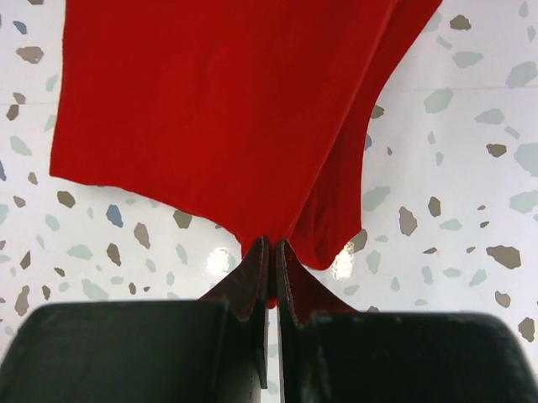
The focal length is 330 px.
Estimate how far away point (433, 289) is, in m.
0.237
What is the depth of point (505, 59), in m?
0.202
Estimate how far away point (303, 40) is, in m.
0.182
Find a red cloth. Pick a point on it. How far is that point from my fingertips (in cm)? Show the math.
Where the fingertips would meet: at (272, 246), depth ≈ 14.9 cm
Red cloth: at (223, 109), depth ≈ 20.7 cm
Ahead = object depth - fingertip depth = 20.7 - 14.9 = 5.8 cm
Right of the fingertips ≈ -3.2 cm
Down from the fingertips ≈ -7.9 cm
Distance = √(ahead² + right² + down²) = √(5.8² + (-3.2)² + (-7.9)²) = 10.3 cm
